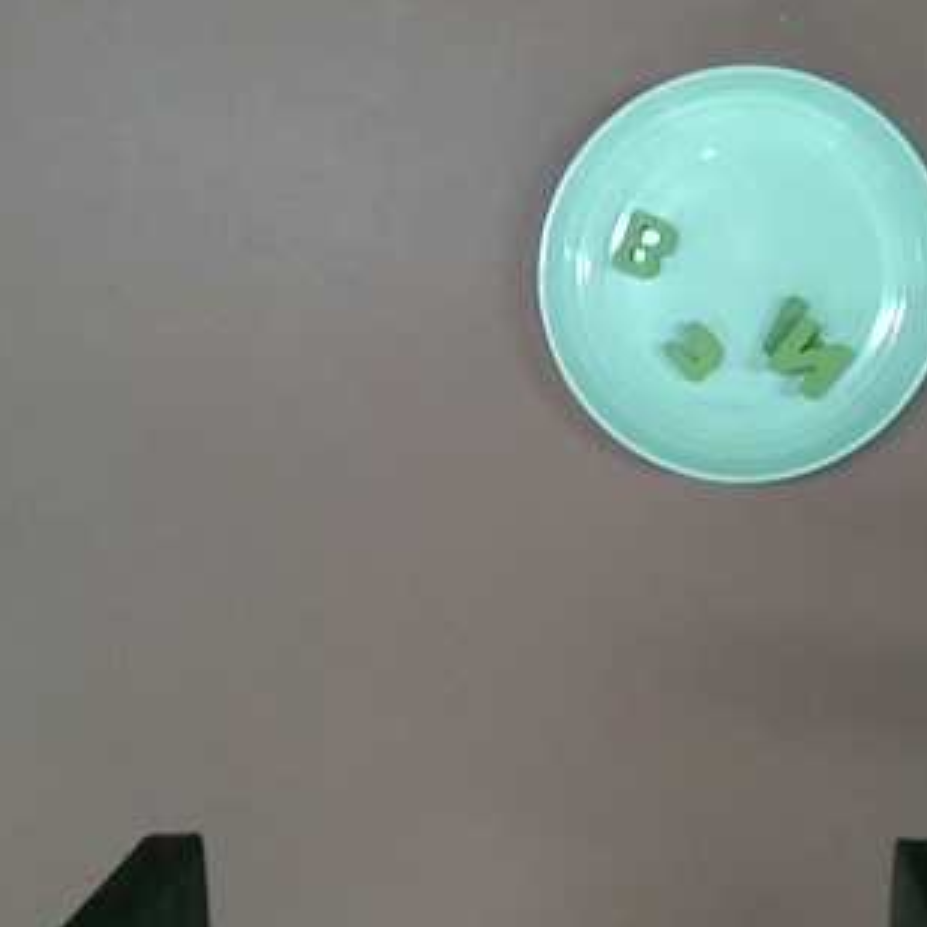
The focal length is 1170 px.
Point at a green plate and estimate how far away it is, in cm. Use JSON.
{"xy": [742, 190], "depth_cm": 57.5}
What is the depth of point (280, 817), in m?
0.64
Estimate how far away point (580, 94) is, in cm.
57.7
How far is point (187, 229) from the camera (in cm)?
59.5
